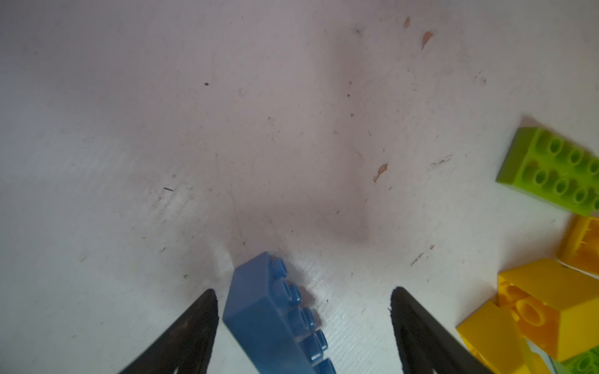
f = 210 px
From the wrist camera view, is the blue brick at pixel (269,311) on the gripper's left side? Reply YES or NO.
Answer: YES
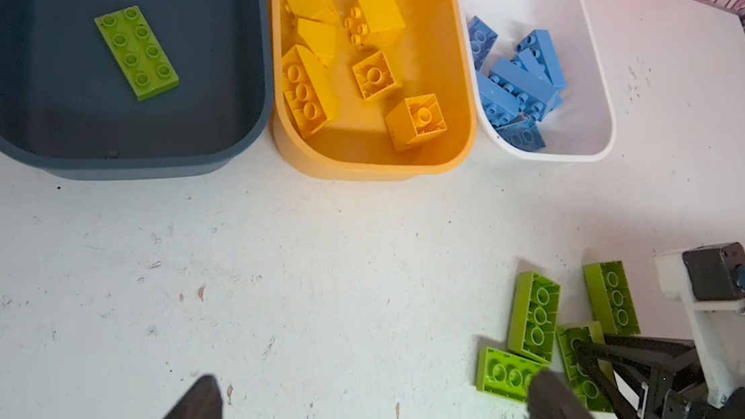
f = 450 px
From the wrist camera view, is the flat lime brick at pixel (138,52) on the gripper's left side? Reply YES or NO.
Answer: YES
